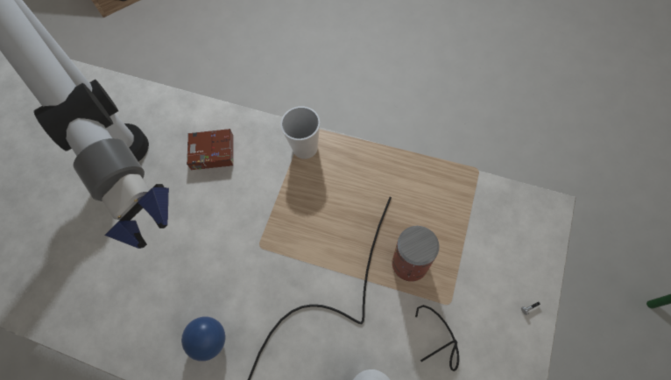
Estimate depth: the box @ <210, 149>. Use centimetres. Reply in plain English.
Relative to the camera, the box @ <210, 149> sits at a depth of 91.6 centimetres.
Estimate depth: the ball @ <203, 338>. Use centimetres. Reply in plain English.
Relative to the camera, the ball @ <203, 338> sits at a depth of 72.4 centimetres.
Estimate depth: the can @ <414, 253>. Use centimetres. Reply in plain English.
Relative to the camera, the can @ <414, 253> sits at a depth of 71.6 centimetres.
Estimate depth: the spot at <188, 341>. Use centimetres. Reply in plain English.
Relative to the camera, the spot at <188, 341> sits at a depth of 72.4 centimetres.
Estimate depth: the spot at <458, 359>. Use centimetres. Reply in plain English.
Relative to the camera, the spot at <458, 359> sits at a depth of 76.1 centimetres.
